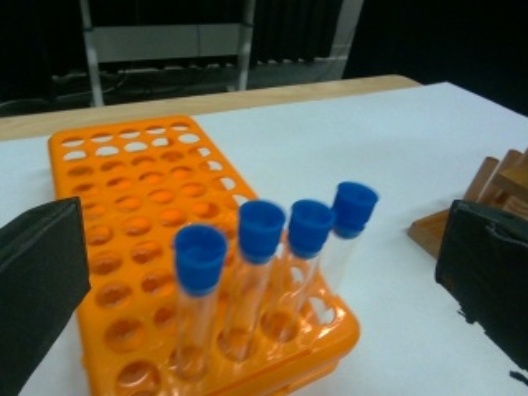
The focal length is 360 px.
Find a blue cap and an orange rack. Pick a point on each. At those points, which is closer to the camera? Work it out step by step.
Blue cap: at (200, 240), depth ~ 11.0 cm
Orange rack: at (150, 177), depth ~ 25.9 cm
Depths: 11.0 < 25.9
Closer: blue cap
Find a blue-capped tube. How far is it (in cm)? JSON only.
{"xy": [263, 218], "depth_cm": 12.4}
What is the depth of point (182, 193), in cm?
24.3
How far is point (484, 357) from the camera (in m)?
0.220
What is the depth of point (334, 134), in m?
0.434
